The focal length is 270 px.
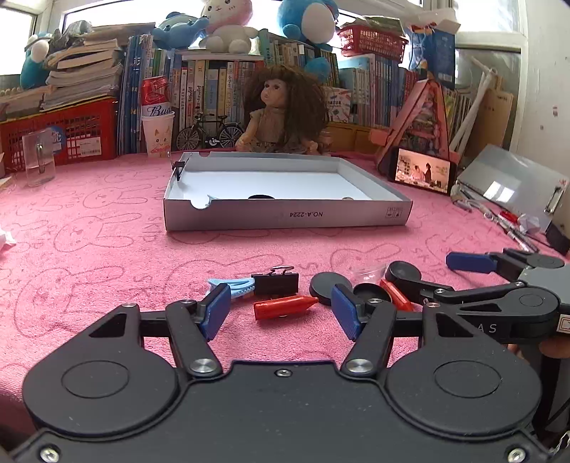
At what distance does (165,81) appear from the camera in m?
0.468

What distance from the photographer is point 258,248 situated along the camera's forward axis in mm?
253

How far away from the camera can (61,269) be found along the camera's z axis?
175mm

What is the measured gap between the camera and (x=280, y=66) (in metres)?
0.506

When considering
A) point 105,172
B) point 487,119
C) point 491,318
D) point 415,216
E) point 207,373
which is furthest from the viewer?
point 487,119

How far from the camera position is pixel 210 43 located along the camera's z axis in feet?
1.836

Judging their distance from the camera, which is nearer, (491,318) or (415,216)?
(491,318)

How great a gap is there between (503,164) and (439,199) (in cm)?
35.9

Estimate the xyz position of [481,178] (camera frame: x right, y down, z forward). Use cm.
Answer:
(55.5, -12.8, 58.7)

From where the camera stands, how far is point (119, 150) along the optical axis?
21.62 inches

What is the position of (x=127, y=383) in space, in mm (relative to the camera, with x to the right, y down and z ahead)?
(-37, 37, 46)

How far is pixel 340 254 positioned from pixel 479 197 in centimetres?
52.5

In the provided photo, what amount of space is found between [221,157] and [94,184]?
23.5cm

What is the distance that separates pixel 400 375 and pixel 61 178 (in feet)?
1.936

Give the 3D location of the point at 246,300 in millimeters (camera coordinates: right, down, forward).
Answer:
(-27, 55, 188)

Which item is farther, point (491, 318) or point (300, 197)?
point (300, 197)

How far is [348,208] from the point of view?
0.298m

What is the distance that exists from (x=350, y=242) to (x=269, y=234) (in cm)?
8.7

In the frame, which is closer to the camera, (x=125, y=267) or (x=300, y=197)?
(x=125, y=267)

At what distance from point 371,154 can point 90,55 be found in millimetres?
790

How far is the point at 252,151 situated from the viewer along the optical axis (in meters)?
0.572

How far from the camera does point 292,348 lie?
0.154 m

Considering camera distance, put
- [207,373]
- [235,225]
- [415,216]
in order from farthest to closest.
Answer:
1. [415,216]
2. [235,225]
3. [207,373]
